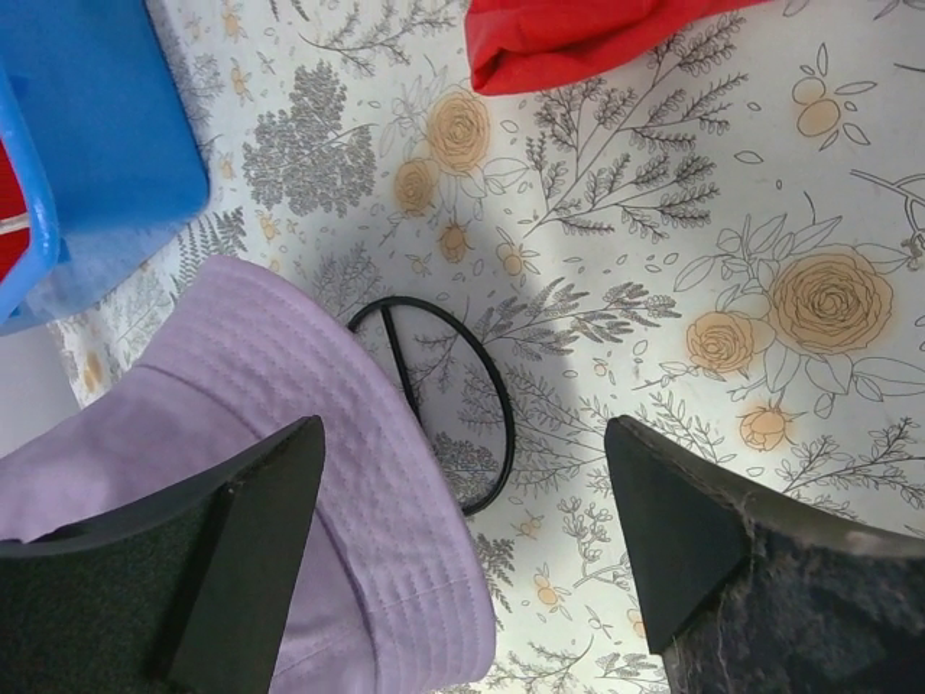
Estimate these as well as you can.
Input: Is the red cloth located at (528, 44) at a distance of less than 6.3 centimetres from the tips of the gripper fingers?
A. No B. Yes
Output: A
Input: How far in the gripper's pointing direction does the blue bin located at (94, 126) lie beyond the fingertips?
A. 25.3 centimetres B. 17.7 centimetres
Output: A
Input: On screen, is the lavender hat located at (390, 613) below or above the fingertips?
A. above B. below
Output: B
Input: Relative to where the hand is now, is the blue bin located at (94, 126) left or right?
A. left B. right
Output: A
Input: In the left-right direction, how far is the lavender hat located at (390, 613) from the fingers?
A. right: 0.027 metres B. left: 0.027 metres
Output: B
